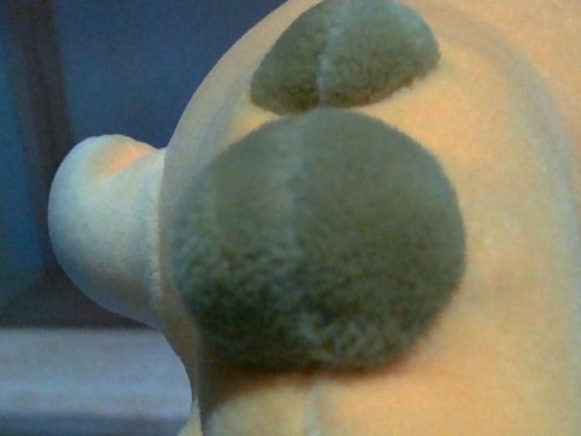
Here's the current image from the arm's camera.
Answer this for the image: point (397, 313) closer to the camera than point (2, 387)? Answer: yes
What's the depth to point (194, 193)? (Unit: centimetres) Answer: 6.5 centimeters
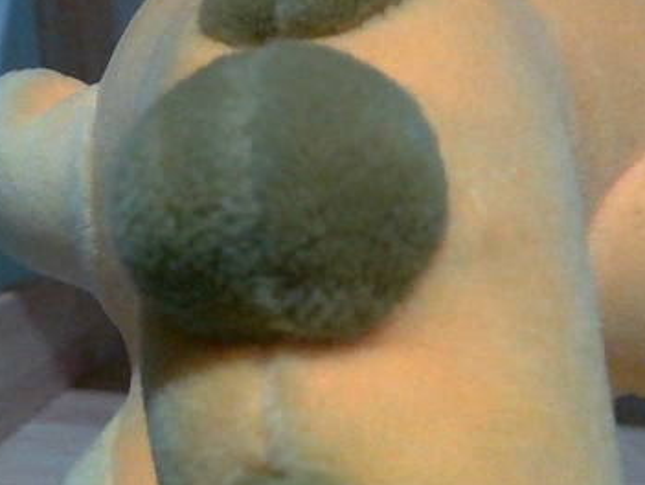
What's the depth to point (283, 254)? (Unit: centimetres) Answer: 6.1 centimeters
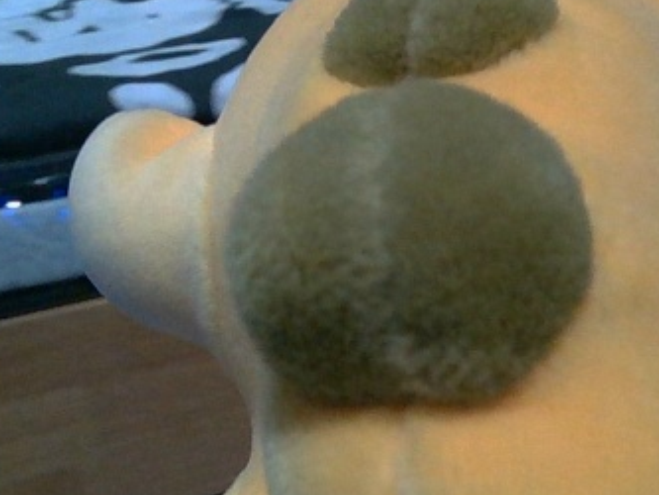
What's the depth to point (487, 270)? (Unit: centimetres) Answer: 5.9 centimeters
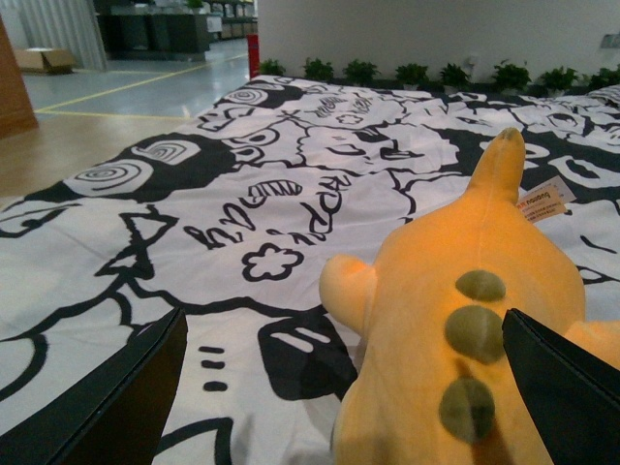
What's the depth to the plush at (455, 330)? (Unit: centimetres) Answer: 14.3 centimeters
